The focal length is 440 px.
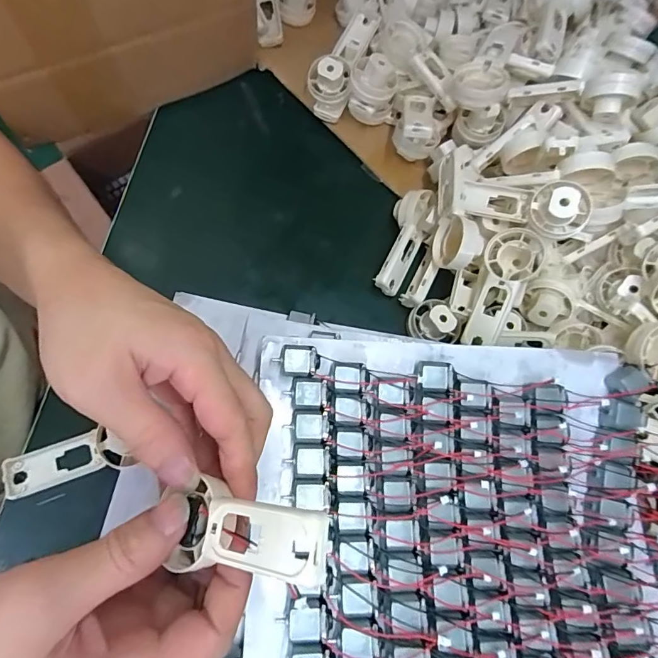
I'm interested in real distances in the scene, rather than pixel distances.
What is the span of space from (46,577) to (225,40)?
37.4 cm

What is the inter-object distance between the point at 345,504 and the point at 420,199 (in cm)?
24.2

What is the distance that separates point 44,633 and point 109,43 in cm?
34.4

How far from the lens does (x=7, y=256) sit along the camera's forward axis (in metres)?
0.23

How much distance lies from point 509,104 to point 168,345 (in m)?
0.35

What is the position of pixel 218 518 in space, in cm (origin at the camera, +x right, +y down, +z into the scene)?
(-4.6, 7.8, 18.7)

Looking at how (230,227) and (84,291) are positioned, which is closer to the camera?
(84,291)

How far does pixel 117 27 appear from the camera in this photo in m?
0.29

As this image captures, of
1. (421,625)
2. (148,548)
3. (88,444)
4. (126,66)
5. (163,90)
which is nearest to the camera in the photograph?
(148,548)

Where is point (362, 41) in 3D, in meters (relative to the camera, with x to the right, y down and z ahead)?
(0.031, -0.265, 0.397)

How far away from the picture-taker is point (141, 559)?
181 mm

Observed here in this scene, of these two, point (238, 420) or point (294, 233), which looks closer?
point (238, 420)

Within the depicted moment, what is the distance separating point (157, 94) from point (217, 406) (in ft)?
0.95

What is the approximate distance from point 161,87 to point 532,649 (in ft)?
1.49

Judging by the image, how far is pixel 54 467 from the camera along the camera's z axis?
28.2 centimetres

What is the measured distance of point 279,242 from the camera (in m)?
0.36

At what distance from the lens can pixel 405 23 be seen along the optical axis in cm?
38.4

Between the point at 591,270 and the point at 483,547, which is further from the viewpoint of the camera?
the point at 591,270

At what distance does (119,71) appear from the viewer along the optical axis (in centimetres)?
32.1

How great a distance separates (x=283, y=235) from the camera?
0.36m

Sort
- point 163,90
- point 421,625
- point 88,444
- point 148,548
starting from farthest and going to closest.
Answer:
1. point 163,90
2. point 88,444
3. point 421,625
4. point 148,548

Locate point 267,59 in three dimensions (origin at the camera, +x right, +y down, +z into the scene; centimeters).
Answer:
(-5.9, -25.7, 40.7)

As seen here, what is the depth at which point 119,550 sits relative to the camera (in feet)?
0.58
